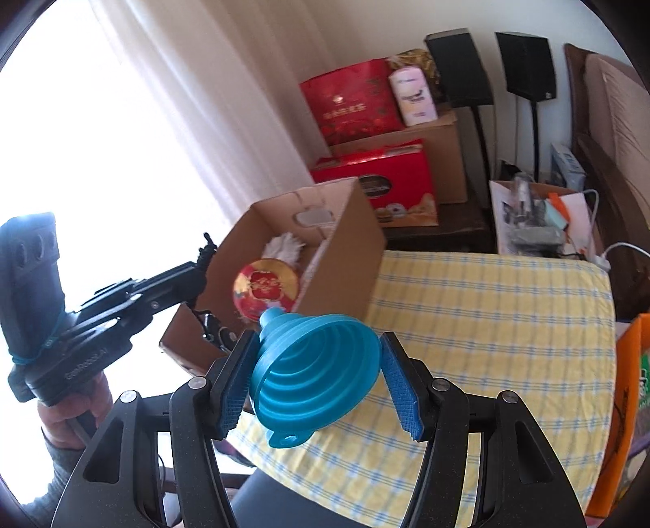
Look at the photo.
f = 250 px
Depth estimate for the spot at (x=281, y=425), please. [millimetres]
around 99 mm
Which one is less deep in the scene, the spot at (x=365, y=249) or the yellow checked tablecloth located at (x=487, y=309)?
the yellow checked tablecloth located at (x=487, y=309)
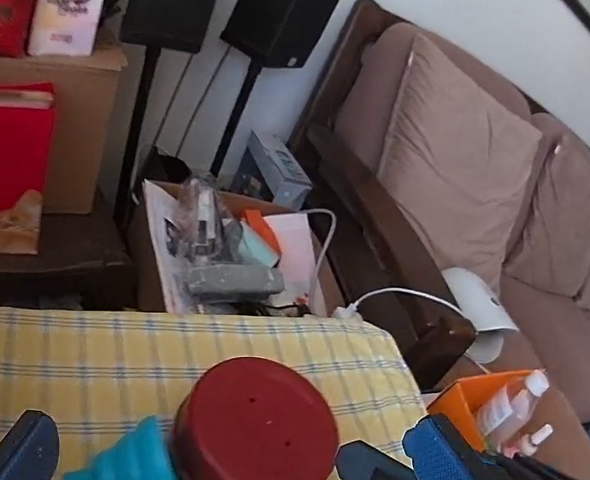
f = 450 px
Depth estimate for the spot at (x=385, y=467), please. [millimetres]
around 159 mm
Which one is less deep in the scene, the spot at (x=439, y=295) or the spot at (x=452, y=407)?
the spot at (x=452, y=407)
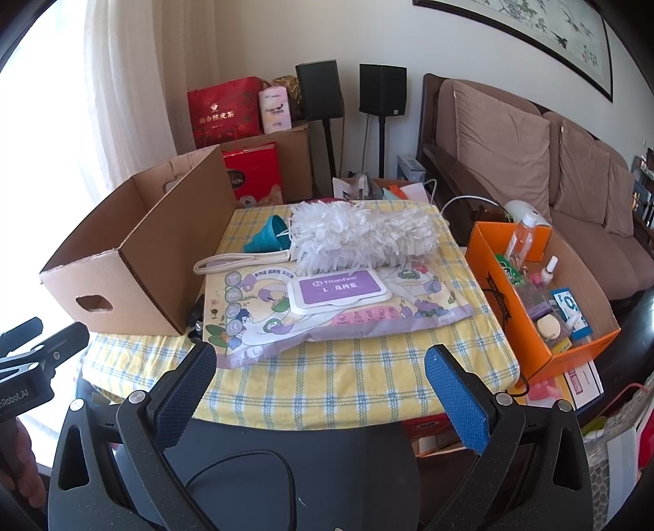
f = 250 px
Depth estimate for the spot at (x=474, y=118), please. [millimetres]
around 703 mm
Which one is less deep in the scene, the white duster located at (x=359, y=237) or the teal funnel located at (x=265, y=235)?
the white duster
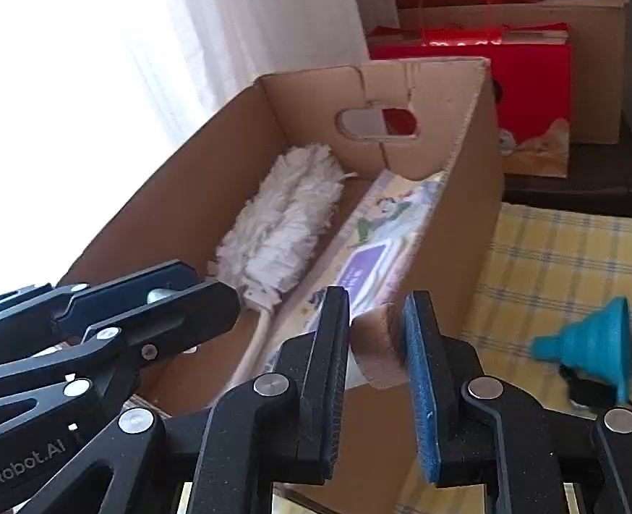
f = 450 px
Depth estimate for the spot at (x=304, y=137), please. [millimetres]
around 481 mm
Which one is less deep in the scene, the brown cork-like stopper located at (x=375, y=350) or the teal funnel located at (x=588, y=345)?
the brown cork-like stopper
